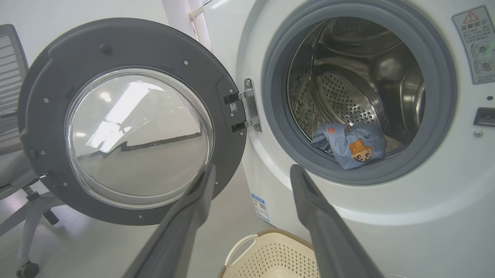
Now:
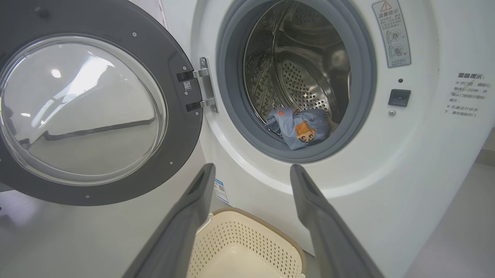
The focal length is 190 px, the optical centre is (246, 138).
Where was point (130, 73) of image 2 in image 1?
[182, 99]
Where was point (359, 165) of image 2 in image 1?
[435, 190]
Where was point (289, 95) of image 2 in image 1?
[330, 107]
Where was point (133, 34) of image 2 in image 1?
[185, 62]
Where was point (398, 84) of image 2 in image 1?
[487, 102]
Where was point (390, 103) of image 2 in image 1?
[475, 123]
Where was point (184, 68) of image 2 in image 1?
[230, 91]
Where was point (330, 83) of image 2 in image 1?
[378, 93]
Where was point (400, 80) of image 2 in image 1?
[490, 97]
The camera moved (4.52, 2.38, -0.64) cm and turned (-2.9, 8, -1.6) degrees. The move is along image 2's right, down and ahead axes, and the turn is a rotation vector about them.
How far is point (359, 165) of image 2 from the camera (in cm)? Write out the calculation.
In image 1: (435, 190)
Lens distortion: too large to triangulate
Depth by eye: about 30.6 cm
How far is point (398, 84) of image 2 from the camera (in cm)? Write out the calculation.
In image 1: (487, 102)
Lens distortion: too large to triangulate
Depth by eye: about 22.9 cm
